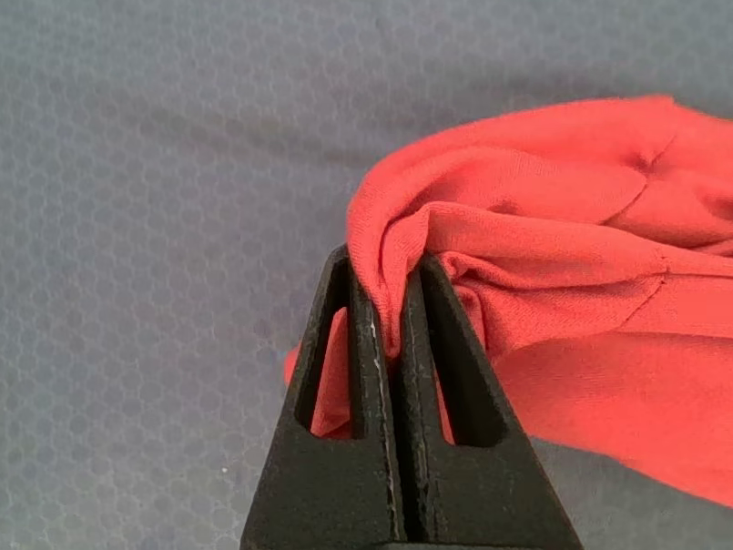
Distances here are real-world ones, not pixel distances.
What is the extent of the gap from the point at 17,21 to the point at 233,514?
0.702 ft

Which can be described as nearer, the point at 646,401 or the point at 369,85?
the point at 646,401

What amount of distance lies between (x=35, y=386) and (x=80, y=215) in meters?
0.06

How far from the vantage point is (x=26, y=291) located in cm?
21.3

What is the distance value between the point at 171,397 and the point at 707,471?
0.16 metres

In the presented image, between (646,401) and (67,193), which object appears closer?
(646,401)

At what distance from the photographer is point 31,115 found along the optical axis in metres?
0.23

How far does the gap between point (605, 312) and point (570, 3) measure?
0.12 m

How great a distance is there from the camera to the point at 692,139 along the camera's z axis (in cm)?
16.7

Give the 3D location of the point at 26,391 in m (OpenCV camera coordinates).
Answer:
(-0.121, 0.042, 0.206)

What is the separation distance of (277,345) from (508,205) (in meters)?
0.09

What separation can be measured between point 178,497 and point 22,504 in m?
0.06

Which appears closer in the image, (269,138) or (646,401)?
(646,401)

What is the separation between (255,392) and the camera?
196 millimetres

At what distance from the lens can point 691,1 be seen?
8.36 inches

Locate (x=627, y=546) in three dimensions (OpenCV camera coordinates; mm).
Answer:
(78, 81, 181)

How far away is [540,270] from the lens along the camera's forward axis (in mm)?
155

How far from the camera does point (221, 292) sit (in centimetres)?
20.4

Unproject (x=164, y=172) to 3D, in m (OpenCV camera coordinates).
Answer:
(-0.074, -0.038, 0.215)

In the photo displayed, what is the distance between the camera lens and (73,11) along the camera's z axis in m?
0.23

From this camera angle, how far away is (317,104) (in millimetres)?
215
